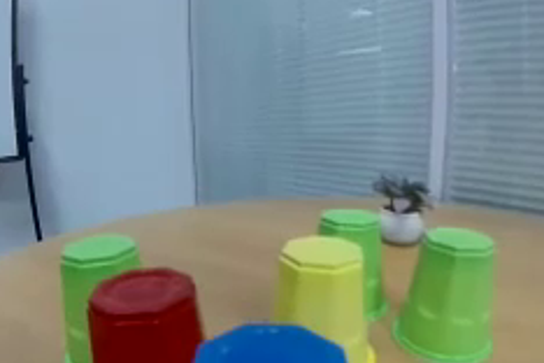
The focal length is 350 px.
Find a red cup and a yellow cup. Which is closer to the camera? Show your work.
Red cup: at (142, 315), depth: about 12.9 cm
Yellow cup: at (319, 299), depth: about 18.1 cm
Compare the depths: 12.9 < 18.1
Closer to the camera: red cup
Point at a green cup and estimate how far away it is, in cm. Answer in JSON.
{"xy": [442, 322], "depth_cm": 20.6}
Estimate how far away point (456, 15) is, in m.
0.648
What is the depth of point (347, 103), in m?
0.899
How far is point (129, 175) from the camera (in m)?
1.514
